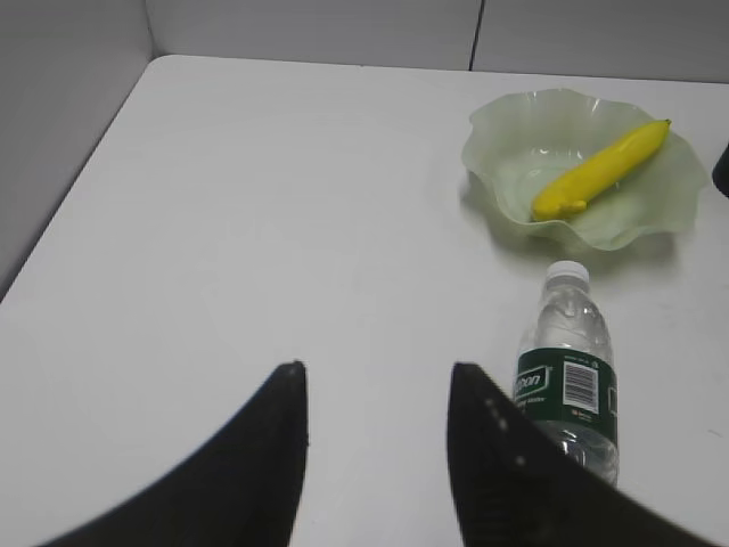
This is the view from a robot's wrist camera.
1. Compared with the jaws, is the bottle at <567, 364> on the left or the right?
Aligning the TCP with the bottle at <567, 364> requires a shift to the right.
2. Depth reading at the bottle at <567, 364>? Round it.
Along the camera's viewing axis, the bottle at <567, 364> is 0.34 m out.
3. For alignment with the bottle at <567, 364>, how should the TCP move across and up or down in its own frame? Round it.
The sideways and vertical offset from the gripper's axis to the bottle at <567, 364> is 0.12 m to the right and 0.11 m down.
